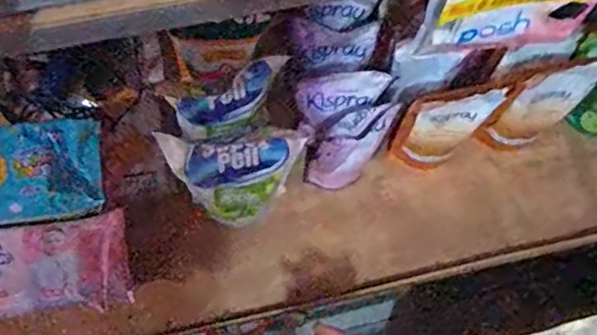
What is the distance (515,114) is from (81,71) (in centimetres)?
57.3

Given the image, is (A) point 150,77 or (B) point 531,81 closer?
(B) point 531,81

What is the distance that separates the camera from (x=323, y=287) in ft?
2.46

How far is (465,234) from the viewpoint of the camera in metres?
0.81

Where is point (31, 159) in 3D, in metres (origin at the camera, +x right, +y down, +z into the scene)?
(-0.298, -0.008, 0.635)

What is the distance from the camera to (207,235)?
0.77 metres

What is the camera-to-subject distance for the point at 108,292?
2.160 ft

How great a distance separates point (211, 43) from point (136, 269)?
0.994 feet

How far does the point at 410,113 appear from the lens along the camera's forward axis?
0.67 meters

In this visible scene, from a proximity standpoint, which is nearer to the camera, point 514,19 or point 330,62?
point 514,19

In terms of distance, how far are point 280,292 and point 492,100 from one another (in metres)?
0.35

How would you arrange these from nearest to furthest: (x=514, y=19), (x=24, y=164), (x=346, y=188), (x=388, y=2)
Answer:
(x=514, y=19) < (x=24, y=164) < (x=388, y=2) < (x=346, y=188)

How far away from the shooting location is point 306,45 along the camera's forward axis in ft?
2.27

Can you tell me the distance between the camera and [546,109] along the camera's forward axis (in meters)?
0.71

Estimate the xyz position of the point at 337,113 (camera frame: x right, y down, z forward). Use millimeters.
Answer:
(46, -65, 699)

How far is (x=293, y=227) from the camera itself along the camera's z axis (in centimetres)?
77.2

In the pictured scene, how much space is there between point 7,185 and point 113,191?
0.16 meters

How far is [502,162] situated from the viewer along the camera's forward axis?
806mm

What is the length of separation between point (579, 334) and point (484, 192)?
0.808 ft

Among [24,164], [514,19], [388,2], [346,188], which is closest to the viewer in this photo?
[514,19]

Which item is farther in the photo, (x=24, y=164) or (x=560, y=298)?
(x=560, y=298)

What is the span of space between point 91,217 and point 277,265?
0.24 meters

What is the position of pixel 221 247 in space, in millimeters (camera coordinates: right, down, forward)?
(-101, 105, 766)
